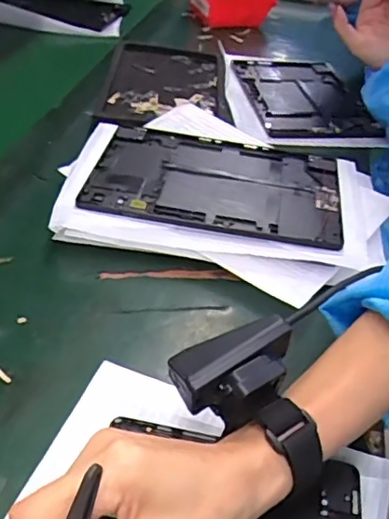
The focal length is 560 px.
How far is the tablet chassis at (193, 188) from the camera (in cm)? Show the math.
Edges: (93, 168), (340, 208)
Physical span ≈ 24.5 cm
Span in the image = √((340 − 93)² + (208 − 168)²) = 250 px
Distance = focal length × physical span ÷ span in the image = 560 × 24.5 ÷ 250 = 54.9 cm
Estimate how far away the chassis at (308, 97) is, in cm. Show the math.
Edges: (232, 61), (384, 143)
Physical span ≈ 24.9 cm
Span in the image = √((384 − 232)² + (143 − 61)²) = 173 px
Distance = focal length × physical span ÷ span in the image = 560 × 24.9 ÷ 173 = 80.6 cm
